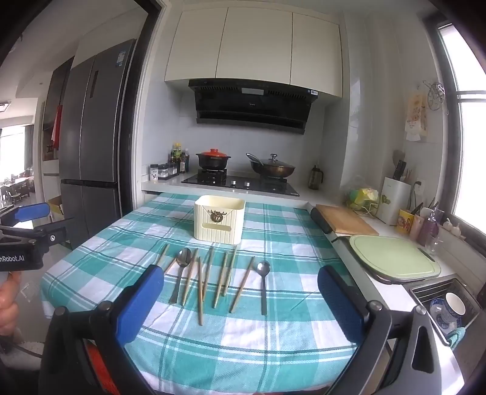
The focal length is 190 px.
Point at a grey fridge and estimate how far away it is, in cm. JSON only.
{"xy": [81, 165], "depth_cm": 101.2}
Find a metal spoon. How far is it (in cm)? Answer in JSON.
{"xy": [184, 255], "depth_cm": 49.1}
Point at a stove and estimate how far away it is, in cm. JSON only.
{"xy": [205, 177], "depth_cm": 126.8}
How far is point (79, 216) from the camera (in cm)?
115.3
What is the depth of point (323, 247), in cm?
64.2
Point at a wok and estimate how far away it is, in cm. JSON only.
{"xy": [270, 167], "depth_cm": 116.0}
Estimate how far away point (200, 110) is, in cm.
130.9
